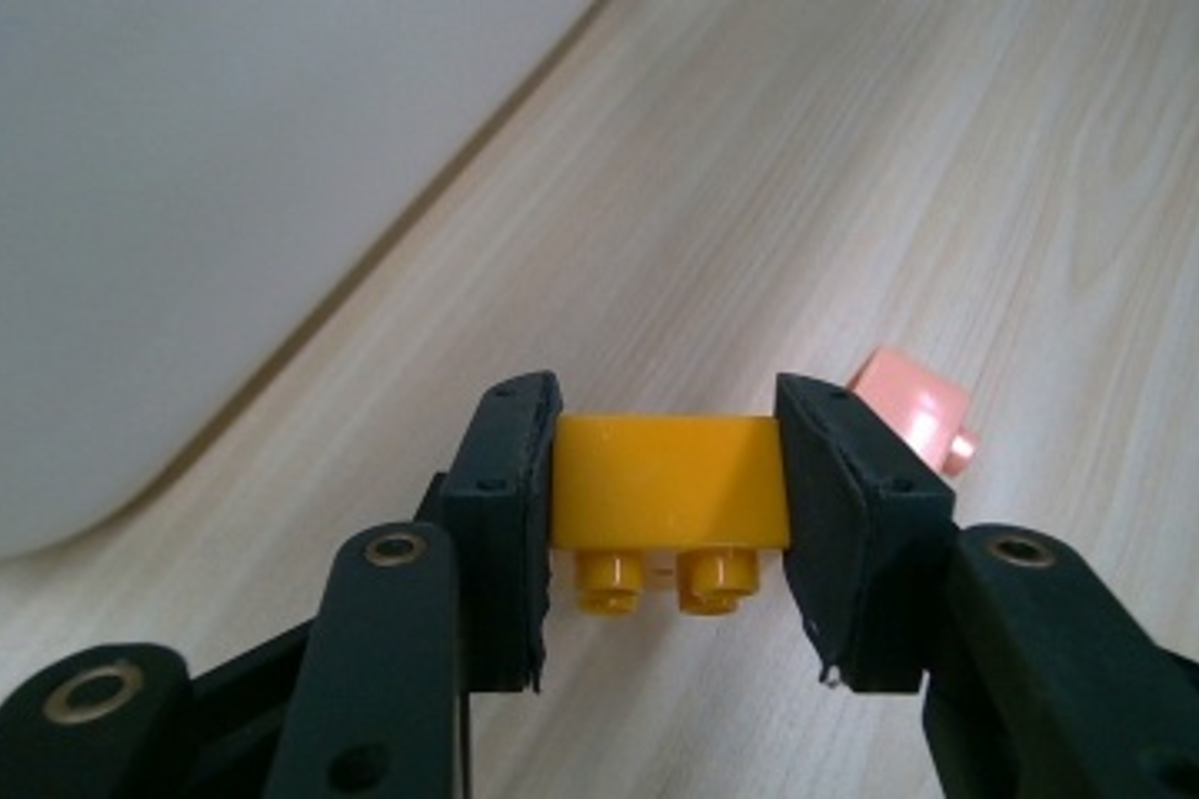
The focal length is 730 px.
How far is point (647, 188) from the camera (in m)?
0.187
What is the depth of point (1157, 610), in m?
0.149
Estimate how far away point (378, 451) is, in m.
0.149
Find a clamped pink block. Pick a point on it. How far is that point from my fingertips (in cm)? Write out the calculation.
Where the fingertips would meet: at (667, 447), depth ≈ 11.4 cm
Clamped pink block: at (914, 397), depth ≈ 13.0 cm
Ahead = object depth - fingertip depth = 13.0 - 11.4 = 1.6 cm
Right of the fingertips ≈ 4.6 cm
Down from the fingertips ≈ -0.8 cm
Total distance = √(ahead² + right² + down²) = √(1.6² + 4.6² + (-0.8)²) = 4.9 cm
